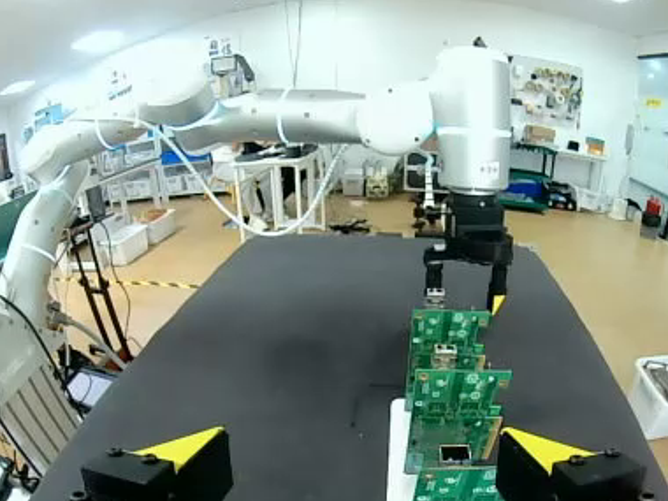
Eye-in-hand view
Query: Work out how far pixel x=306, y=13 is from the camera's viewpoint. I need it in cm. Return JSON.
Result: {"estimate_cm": 371.6}
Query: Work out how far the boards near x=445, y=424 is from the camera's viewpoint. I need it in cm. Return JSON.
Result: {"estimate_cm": 23.5}
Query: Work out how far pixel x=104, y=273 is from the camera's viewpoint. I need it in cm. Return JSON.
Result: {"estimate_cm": 266.3}
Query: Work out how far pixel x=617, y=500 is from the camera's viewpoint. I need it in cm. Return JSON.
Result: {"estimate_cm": 4.7}
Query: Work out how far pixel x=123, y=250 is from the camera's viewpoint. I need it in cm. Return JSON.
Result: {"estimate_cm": 277.0}
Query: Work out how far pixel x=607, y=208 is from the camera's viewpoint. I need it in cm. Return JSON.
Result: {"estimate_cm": 355.8}
